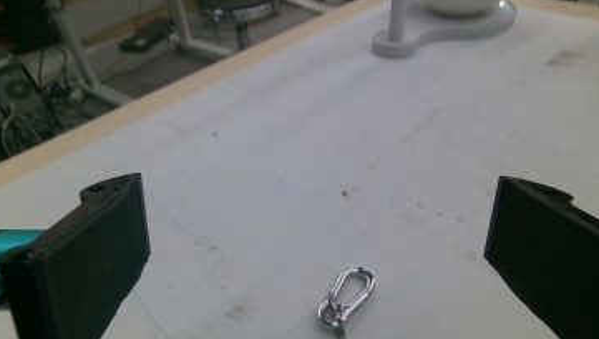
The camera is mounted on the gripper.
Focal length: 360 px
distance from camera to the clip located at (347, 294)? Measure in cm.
23.5cm.

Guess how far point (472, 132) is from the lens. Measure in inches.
13.9in.

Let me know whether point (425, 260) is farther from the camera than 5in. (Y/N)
Y.

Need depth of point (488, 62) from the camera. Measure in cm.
45.5cm.

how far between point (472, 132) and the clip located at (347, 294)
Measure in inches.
8.4in.

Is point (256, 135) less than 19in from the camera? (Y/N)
Y.

